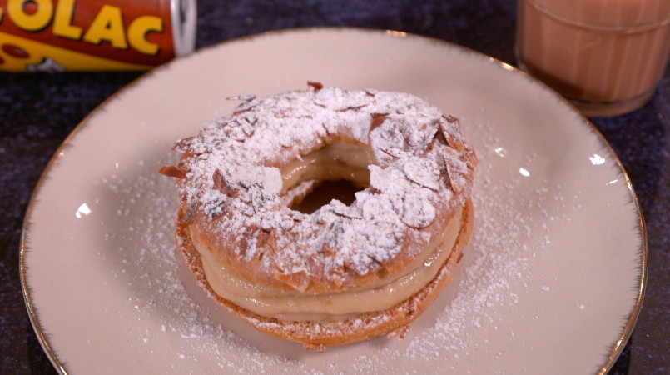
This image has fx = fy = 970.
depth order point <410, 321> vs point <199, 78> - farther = point <199, 78>
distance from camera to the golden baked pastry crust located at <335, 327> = 0.344 m
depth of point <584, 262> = 0.367 m
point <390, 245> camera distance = 0.333 m
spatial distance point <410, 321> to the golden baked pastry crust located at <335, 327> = 0.028 m
